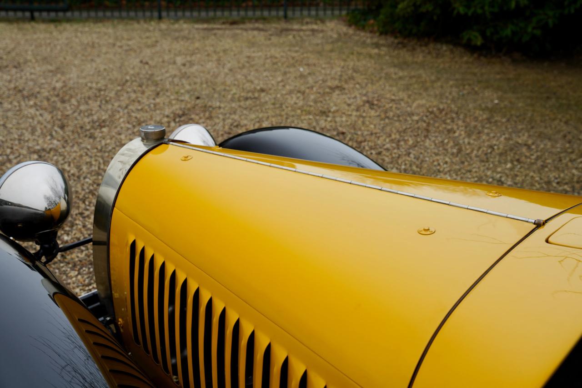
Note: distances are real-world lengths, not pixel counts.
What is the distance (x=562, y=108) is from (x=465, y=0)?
285 cm

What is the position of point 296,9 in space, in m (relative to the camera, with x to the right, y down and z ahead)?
(0.16, -5.20, 13.80)

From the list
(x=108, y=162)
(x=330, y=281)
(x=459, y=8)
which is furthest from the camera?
(x=459, y=8)

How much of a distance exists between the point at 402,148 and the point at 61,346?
4.94 m

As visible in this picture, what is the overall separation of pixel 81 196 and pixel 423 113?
4454 millimetres

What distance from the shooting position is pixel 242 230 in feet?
4.43

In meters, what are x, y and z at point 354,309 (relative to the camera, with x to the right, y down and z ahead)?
(0.14, 0.25, 1.05)

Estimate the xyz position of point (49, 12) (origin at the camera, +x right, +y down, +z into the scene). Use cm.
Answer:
(-574, -433, 1161)

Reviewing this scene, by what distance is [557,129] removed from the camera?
620 cm

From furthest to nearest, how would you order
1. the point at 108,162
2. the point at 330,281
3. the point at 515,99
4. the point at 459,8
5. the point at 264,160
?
the point at 459,8 > the point at 515,99 > the point at 108,162 > the point at 264,160 > the point at 330,281

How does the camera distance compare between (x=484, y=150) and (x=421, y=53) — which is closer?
(x=484, y=150)

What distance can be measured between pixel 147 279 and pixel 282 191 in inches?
21.2

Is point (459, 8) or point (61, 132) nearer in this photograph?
point (61, 132)

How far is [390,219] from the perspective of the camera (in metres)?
1.24

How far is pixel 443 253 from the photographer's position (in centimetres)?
109

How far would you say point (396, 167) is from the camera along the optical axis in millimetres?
5270

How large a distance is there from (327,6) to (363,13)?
2.90 metres

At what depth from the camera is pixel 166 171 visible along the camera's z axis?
67.8 inches

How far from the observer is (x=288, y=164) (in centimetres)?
165

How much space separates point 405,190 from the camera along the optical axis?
4.57 ft

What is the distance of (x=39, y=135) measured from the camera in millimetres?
5613

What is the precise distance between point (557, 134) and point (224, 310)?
6.01 metres

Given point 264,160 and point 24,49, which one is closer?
point 264,160
